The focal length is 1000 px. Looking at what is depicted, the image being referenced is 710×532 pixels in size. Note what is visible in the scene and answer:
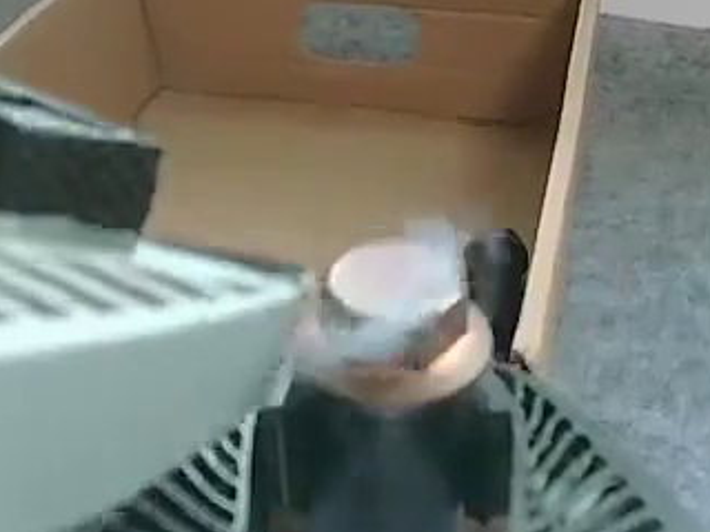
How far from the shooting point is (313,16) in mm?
376

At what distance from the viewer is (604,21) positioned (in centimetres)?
43.0

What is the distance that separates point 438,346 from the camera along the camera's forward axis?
10.8 centimetres

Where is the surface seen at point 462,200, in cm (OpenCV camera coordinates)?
(3.7, -2.3, 34.6)

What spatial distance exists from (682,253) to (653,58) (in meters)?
0.124

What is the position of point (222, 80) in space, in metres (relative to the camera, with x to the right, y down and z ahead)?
(-0.051, -0.073, 0.401)

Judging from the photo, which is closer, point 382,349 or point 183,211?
point 382,349

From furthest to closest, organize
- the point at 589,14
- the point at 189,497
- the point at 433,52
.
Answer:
the point at 433,52, the point at 589,14, the point at 189,497

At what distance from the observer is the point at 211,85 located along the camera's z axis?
1.326 feet

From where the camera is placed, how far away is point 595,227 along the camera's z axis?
33.1 cm

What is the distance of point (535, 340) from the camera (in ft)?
0.707

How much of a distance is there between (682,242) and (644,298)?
1.13 inches

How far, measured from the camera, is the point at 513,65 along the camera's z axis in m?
0.350

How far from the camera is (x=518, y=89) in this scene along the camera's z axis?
35.5cm

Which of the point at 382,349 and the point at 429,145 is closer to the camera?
the point at 382,349

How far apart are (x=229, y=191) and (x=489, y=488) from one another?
0.264 meters

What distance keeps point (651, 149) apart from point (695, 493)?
0.483ft
